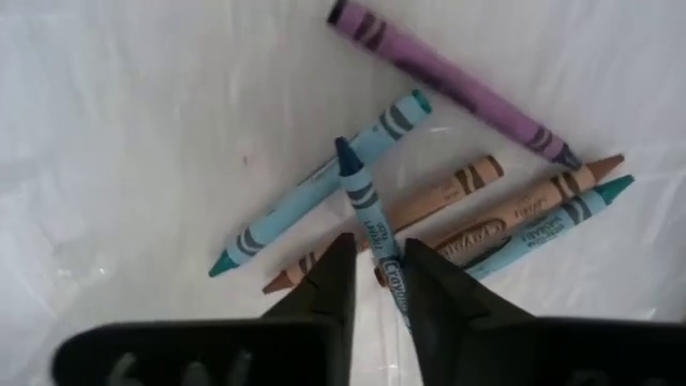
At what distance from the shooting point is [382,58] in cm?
9.6

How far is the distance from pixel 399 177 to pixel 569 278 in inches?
3.69

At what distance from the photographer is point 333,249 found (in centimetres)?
9.3

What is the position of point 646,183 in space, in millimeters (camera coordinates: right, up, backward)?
(113, 5, -130)

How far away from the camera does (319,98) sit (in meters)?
0.10

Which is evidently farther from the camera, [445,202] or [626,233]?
[626,233]

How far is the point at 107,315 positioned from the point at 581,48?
18.9 cm

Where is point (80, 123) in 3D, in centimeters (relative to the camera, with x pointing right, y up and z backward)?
(-7.7, 2.1, -9.9)

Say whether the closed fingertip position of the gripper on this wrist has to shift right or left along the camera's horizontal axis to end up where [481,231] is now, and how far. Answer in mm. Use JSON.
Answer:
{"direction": "right", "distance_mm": 37}

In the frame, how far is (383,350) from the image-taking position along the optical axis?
156mm

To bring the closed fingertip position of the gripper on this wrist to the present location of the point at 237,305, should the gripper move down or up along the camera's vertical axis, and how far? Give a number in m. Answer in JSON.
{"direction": "down", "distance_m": 0.024}

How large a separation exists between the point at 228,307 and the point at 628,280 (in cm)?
17.3

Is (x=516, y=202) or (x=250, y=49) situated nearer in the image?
(x=250, y=49)

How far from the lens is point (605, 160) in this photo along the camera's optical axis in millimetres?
118

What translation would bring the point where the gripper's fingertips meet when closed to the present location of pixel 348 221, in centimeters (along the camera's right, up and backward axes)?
(-1.1, 0.9, -1.4)

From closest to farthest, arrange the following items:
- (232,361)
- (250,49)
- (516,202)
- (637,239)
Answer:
(232,361)
(250,49)
(516,202)
(637,239)

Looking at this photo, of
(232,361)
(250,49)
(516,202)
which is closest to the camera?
(232,361)

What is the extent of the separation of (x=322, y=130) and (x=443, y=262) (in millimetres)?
53

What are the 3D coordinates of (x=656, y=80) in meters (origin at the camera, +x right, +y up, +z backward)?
(0.101, 0.038, -0.112)

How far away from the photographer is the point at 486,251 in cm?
12.8

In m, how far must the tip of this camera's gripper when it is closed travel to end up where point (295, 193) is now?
0.03

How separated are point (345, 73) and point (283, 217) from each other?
49 millimetres

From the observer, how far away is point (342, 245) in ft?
0.31

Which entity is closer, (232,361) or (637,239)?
(232,361)

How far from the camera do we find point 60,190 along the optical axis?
10.7 centimetres

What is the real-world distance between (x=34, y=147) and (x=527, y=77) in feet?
0.49

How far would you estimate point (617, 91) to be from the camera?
0.11 metres
